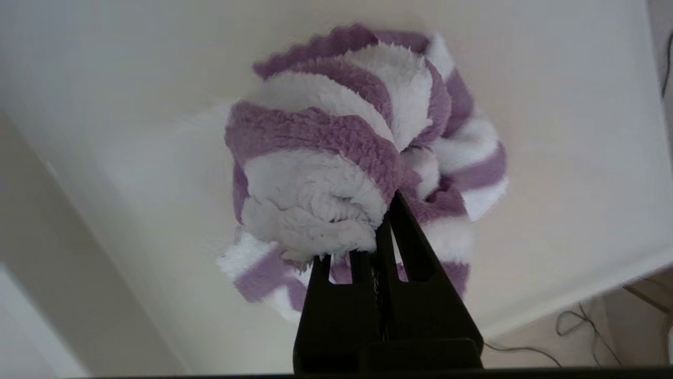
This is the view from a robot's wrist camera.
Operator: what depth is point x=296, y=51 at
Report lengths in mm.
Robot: It's 195 mm away.
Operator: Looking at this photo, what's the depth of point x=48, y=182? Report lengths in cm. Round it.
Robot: Looks like 21 cm.
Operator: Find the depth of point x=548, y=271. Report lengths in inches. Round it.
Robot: It's about 10 in away.
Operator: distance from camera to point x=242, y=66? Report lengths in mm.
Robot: Maybe 197 mm.
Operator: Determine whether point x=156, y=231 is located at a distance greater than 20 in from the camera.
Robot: no
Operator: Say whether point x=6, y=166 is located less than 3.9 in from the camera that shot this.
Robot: no
